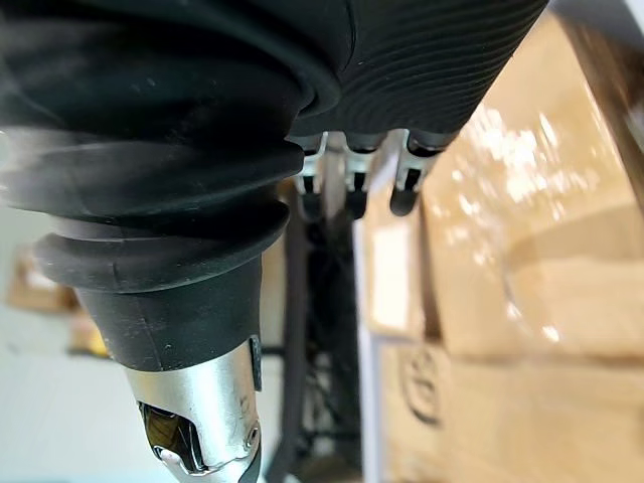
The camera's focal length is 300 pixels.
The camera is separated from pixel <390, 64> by 6 cm.
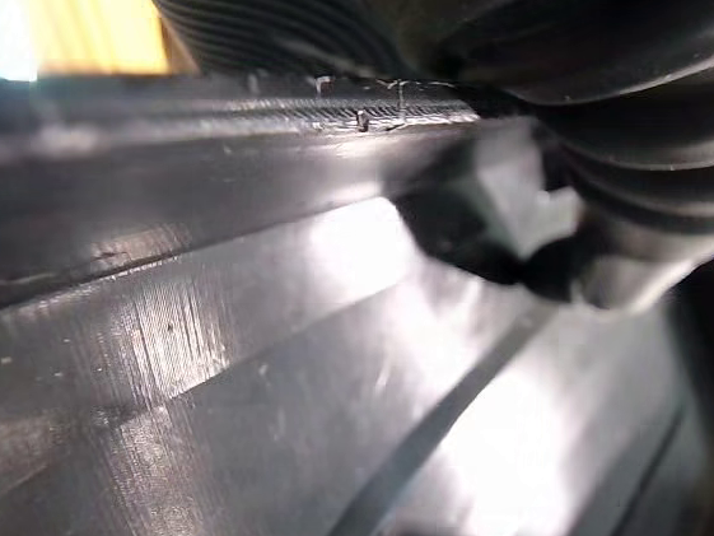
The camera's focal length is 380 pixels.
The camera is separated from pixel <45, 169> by 6 cm.
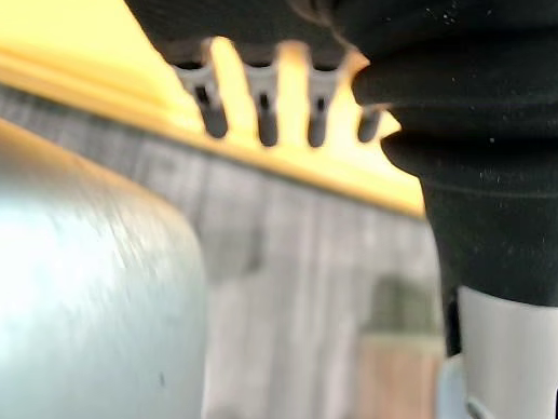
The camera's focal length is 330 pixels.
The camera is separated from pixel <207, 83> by 13 cm.
